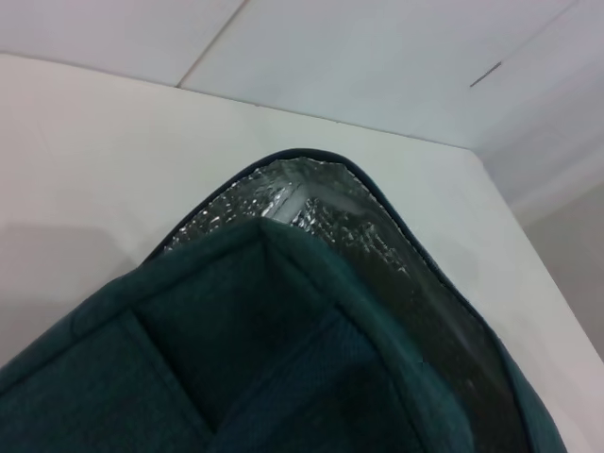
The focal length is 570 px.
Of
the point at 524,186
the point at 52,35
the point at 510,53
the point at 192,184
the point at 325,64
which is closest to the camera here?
the point at 52,35

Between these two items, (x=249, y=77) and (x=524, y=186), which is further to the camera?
(x=524, y=186)

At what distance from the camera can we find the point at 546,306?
815 millimetres

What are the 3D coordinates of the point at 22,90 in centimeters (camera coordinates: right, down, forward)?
(-17.8, -9.1, 37.9)

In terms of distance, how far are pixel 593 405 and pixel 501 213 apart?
293 millimetres

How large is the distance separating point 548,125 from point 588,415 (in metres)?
0.478

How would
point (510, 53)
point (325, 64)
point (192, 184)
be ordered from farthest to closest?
1. point (510, 53)
2. point (325, 64)
3. point (192, 184)

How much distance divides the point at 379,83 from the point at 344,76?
0.057 metres

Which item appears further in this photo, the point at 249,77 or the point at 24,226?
the point at 249,77

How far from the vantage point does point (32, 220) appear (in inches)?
13.26

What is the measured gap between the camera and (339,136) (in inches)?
25.63

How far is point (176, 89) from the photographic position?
0.490m

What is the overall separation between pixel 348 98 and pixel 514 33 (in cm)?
19.5

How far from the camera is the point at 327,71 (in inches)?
21.83

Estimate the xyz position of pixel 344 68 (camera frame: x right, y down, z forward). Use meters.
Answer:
(0.048, -0.156, 0.560)

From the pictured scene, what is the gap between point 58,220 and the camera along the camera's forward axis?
0.348 meters

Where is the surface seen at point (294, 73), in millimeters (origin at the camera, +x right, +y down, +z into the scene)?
(-1, -145, 535)

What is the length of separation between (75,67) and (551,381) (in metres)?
0.624

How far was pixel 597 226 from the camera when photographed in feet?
5.407

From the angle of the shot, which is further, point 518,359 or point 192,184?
point 518,359

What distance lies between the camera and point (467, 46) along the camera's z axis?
0.616 meters

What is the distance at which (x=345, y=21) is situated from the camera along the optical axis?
1.613 feet

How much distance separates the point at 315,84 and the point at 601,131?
80.3 centimetres
